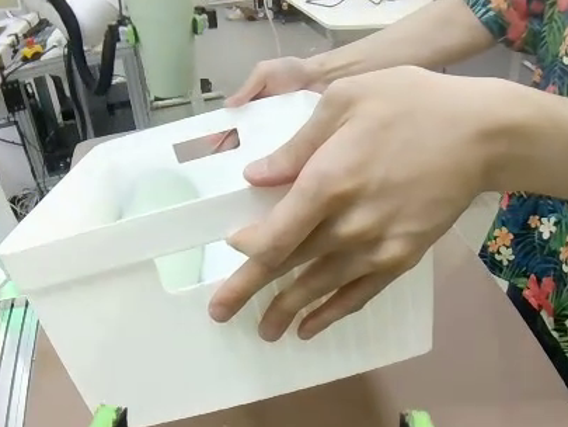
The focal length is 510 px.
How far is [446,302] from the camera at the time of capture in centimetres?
61.6

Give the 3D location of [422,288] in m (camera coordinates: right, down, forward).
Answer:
(0.098, 0.051, 0.342)

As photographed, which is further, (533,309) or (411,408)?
(533,309)

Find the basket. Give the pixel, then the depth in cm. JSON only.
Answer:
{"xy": [243, 360], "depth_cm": 33.5}

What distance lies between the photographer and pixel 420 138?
0.235m

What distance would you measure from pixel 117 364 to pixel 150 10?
429 mm

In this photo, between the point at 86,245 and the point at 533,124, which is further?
the point at 86,245

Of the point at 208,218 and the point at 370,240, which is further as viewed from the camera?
the point at 208,218

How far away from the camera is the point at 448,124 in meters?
0.233

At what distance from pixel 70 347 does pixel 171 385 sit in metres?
0.076

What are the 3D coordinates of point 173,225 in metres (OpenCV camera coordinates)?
(-0.064, 0.007, 0.286)

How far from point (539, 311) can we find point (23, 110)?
90.30 inches

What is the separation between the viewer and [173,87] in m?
0.662

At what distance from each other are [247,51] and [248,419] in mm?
4012

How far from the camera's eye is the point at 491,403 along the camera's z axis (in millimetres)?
489

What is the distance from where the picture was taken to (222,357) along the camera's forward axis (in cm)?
33.1

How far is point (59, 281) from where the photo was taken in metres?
0.290

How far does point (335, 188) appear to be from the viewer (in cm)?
23.6
